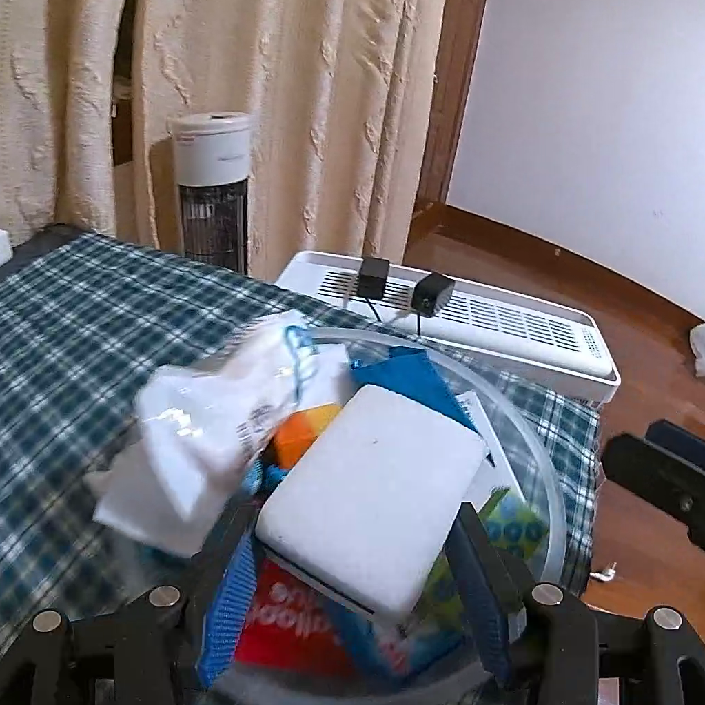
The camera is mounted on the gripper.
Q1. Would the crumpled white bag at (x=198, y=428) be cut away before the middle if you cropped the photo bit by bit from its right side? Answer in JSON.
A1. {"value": "no"}

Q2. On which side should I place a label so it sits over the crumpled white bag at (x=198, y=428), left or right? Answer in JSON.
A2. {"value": "left"}

